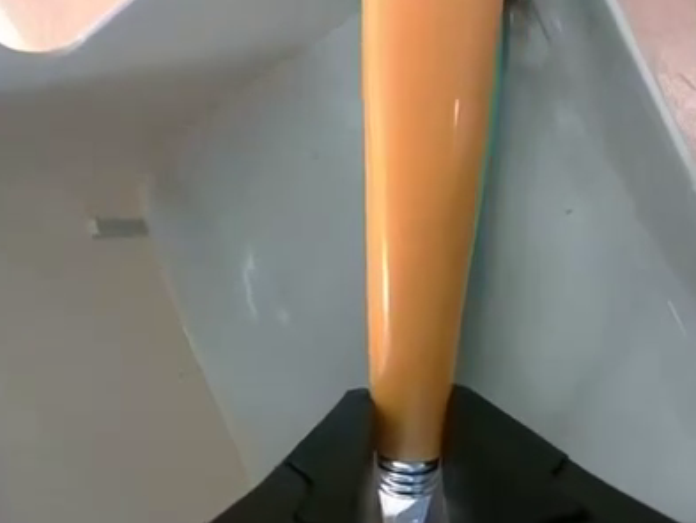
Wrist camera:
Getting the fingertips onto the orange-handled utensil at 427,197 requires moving 0 centimeters right, 4 centimeters up and 2 centimeters back.
